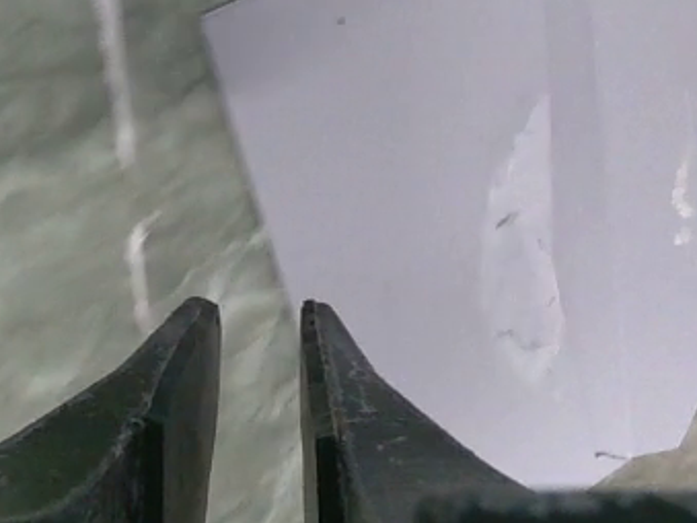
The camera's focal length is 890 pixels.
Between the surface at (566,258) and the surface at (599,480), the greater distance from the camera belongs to the surface at (599,480).
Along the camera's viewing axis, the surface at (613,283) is 298 millimetres out.
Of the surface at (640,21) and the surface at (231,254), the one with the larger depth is the surface at (640,21).
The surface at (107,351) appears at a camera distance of 204 millimetres.
